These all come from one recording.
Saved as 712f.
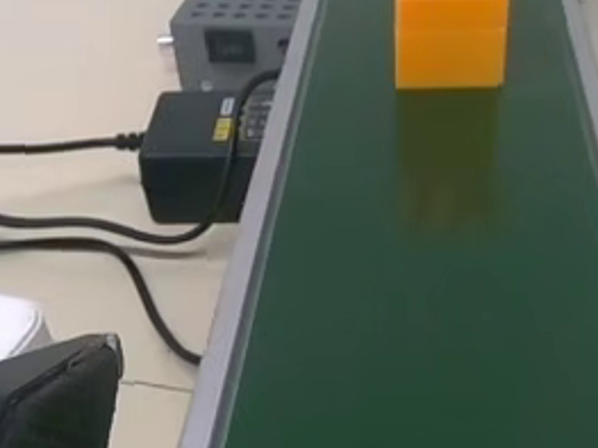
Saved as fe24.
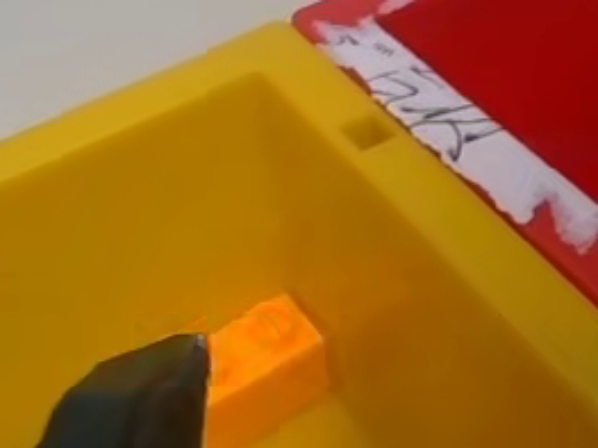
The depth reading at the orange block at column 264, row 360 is 17.4 cm.
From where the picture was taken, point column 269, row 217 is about 16.9 cm away.
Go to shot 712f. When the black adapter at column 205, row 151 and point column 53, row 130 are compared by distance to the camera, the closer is the black adapter at column 205, row 151.
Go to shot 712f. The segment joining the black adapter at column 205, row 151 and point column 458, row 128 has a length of 11.0 cm.
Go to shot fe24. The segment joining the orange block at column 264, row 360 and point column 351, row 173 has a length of 5.3 cm.
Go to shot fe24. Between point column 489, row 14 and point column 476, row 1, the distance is 0.5 cm.
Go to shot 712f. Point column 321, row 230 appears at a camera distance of 22.1 cm.
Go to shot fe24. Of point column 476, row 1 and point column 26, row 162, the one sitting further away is point column 476, row 1.
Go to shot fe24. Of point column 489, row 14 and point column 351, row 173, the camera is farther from point column 489, row 14.
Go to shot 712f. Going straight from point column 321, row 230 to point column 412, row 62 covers 7.5 cm.
